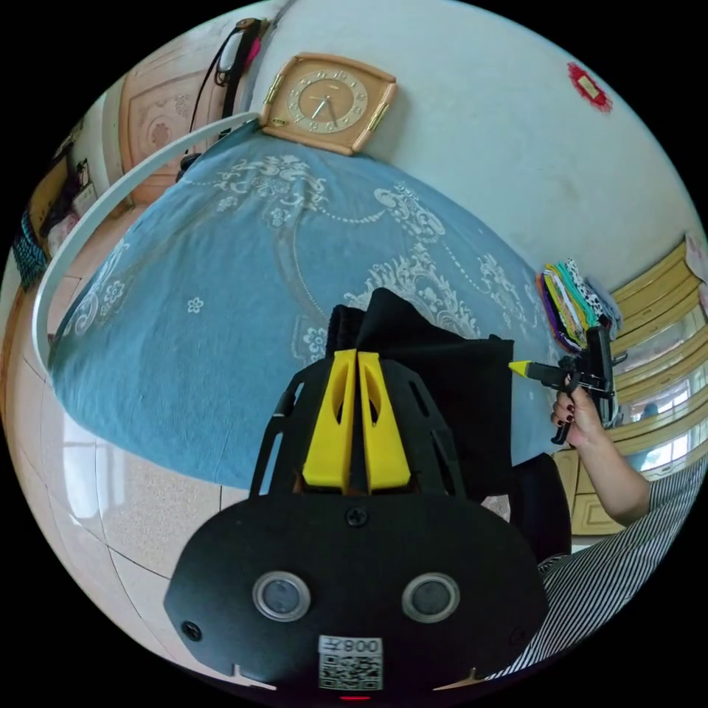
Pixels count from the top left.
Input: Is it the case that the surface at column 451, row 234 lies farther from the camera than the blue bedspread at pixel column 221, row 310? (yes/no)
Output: yes
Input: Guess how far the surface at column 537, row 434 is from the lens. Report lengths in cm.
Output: 60.0
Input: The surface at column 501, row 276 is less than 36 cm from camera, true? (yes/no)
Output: no
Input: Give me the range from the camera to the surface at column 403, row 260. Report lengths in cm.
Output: 55.2
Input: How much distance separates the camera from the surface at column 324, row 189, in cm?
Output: 53.5
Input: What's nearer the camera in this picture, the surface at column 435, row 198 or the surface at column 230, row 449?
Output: surface at column 230, row 449
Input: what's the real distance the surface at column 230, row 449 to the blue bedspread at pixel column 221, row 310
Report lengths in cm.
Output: 23.5
